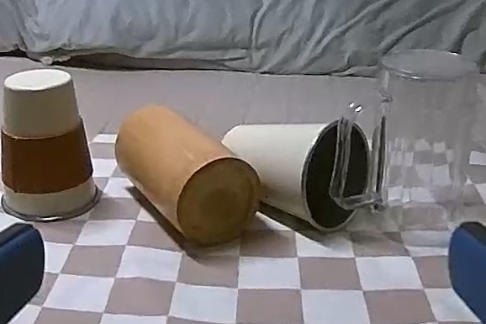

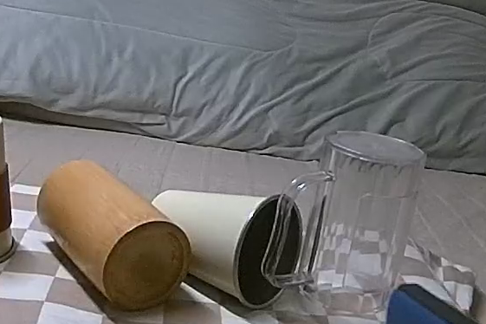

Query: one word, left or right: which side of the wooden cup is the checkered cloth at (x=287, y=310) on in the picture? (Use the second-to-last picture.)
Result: right
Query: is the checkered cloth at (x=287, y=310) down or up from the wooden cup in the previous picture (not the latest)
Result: down
